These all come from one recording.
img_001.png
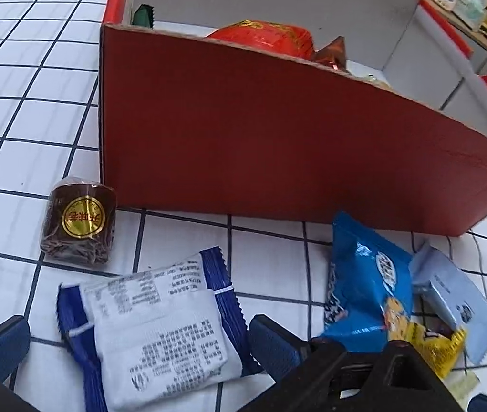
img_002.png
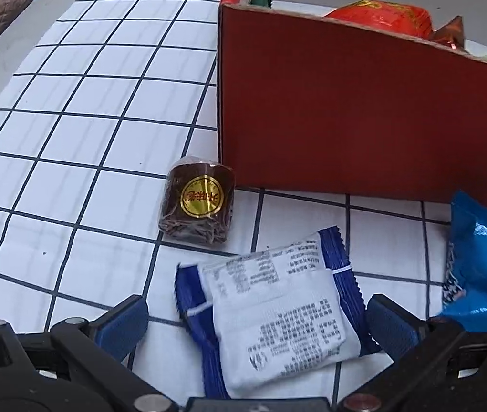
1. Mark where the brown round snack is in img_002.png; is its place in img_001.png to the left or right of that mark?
Left.
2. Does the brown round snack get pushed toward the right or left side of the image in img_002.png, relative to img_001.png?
Right.
